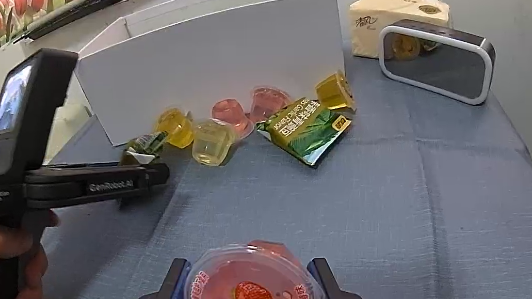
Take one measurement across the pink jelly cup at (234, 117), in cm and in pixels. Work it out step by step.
Actual size ≈ 4.5 cm
Edges: (217, 102), (250, 131)
Size in the image = √((250 − 217)² + (131 − 102)²) = 44 px
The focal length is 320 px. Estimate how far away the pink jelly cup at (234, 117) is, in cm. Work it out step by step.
Distance from the camera = focal length × actual size ÷ size in the image = 320 × 4.5 ÷ 44 = 32.7 cm
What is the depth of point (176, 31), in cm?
27.7
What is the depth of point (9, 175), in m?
0.145
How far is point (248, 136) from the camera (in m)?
0.314
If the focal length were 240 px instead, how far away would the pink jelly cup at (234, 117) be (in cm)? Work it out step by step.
Distance from the camera = focal length × actual size ÷ size in the image = 240 × 4.5 ÷ 44 = 24.5 cm
